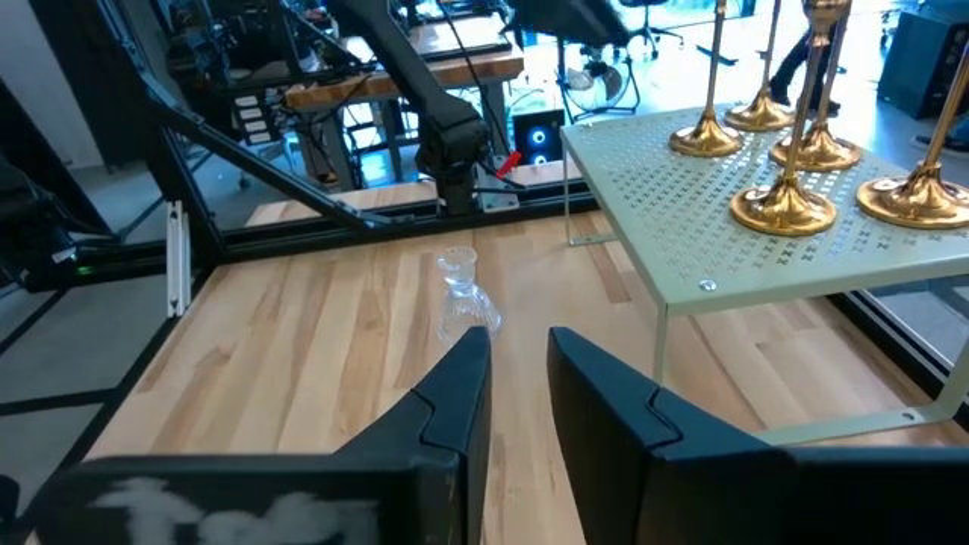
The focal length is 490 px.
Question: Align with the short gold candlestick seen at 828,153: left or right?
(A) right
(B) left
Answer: A

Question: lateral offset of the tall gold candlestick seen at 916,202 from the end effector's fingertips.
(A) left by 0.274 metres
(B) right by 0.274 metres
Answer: B

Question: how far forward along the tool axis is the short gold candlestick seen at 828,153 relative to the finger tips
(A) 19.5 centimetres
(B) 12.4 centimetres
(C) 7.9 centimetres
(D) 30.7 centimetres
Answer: D

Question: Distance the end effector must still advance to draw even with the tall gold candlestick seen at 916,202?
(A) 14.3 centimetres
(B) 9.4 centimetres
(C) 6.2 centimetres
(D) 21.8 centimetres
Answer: D

